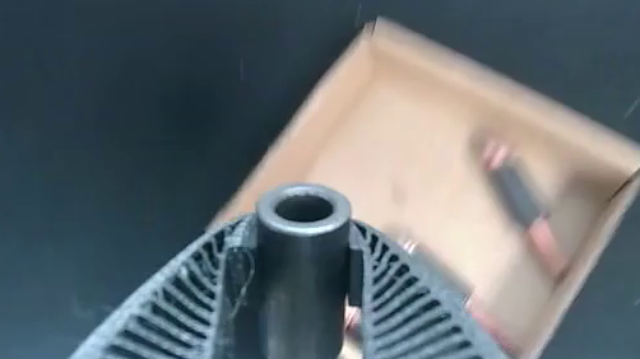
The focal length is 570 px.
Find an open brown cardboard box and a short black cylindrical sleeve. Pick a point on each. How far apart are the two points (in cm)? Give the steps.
Open brown cardboard box: pixel (414, 131), depth ≈ 36.1 cm
Short black cylindrical sleeve: pixel (302, 284), depth ≈ 12.1 cm
Difference in the image plane ≈ 7.0 cm
Depth difference = 36.1 - 12.1 = 24.0 cm
Distance = √(difference in the image plane² + depth difference²) = √(7.0² + 24.0²) = 25.0 cm
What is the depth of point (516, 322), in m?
0.306
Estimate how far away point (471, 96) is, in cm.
33.9
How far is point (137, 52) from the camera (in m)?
0.423
